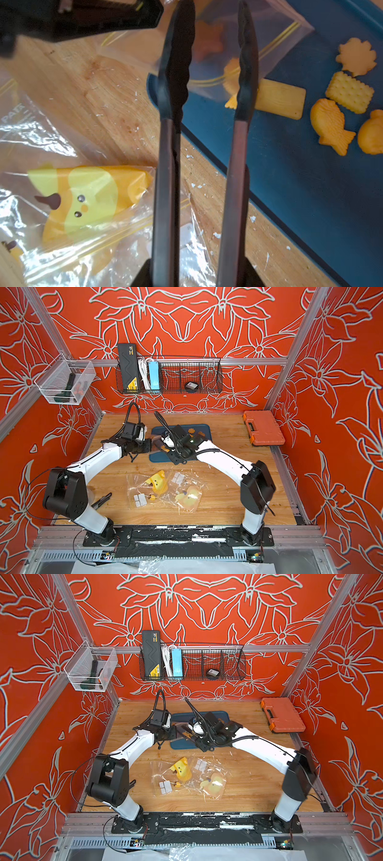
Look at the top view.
<question>Where is the blue tray seen at <322, 226> left-right relative to the gripper fingers, and how far?</question>
<answer>Right 14.4 centimetres</answer>
<question>Approach-axis distance from fingertips to the blue tray seen at <322, 226>, please.</question>
<answer>11.5 centimetres</answer>
